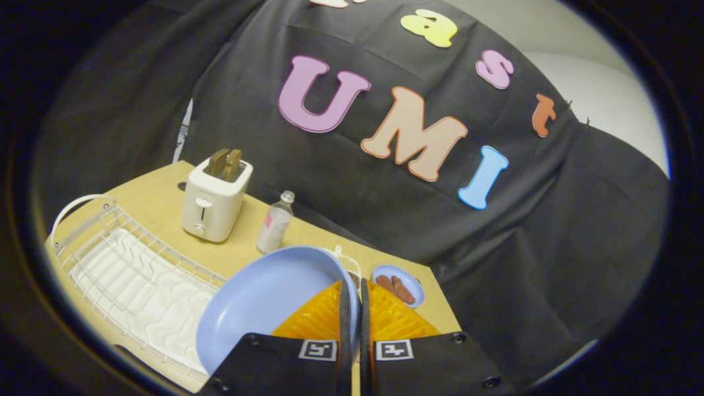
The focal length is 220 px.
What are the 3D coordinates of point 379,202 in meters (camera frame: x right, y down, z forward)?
(0.105, 0.022, 0.839)

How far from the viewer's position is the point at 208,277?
349mm

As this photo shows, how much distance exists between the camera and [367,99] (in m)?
0.704

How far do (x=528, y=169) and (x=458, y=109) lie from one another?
0.482m

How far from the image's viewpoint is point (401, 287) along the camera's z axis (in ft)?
2.059

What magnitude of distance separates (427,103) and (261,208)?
732mm

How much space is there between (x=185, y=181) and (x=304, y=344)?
781mm

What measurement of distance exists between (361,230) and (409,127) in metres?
0.503

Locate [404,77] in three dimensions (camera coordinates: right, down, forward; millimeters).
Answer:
(192, -513, 669)

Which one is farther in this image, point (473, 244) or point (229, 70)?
point (473, 244)

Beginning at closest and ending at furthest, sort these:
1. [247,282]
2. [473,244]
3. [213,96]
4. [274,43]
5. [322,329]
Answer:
[322,329]
[247,282]
[274,43]
[213,96]
[473,244]

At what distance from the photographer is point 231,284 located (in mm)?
203

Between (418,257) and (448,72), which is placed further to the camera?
(418,257)

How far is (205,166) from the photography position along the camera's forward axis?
0.426 meters

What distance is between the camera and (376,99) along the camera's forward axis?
70.2cm

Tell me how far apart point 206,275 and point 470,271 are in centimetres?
111.4

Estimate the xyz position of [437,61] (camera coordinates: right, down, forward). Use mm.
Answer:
(329, -618, 635)

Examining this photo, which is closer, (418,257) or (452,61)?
(452,61)

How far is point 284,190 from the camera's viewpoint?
821mm

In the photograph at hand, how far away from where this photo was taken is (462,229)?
849 millimetres

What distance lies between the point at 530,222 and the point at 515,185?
256 mm

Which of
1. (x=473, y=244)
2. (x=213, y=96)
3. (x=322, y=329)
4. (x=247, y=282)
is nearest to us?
(x=322, y=329)

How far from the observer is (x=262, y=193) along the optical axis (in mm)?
824
